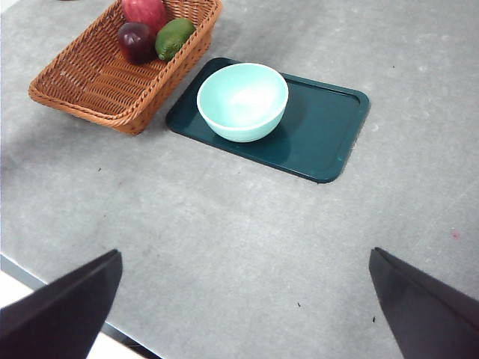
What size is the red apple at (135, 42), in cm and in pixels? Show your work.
Real size ~ 5.4 cm
Edges: (119, 43), (154, 42)
Apparent size = sqrt((154 - 119)**2 + (43 - 42)**2) = 35 px
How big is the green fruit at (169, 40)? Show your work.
Real size ~ 7.2 cm
Edges: (157, 53), (189, 21)
Apparent size = sqrt((189 - 157)**2 + (53 - 21)**2) = 45 px
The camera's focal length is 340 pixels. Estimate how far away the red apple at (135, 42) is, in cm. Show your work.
Depth = focal length * real size / apparent size = 340 * 5.4 / 35 = 52.5 cm
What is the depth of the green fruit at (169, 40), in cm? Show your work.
Depth = focal length * real size / apparent size = 340 * 7.2 / 45 = 54.4 cm
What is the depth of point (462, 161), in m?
0.418
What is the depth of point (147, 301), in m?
0.370
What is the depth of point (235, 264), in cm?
38.1
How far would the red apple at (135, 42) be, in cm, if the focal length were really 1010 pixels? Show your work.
Depth = focal length * real size / apparent size = 1010 * 5.4 / 35 = 155.8 cm
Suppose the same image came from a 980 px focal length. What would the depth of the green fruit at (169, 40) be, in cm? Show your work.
Depth = focal length * real size / apparent size = 980 * 7.2 / 45 = 156.8 cm
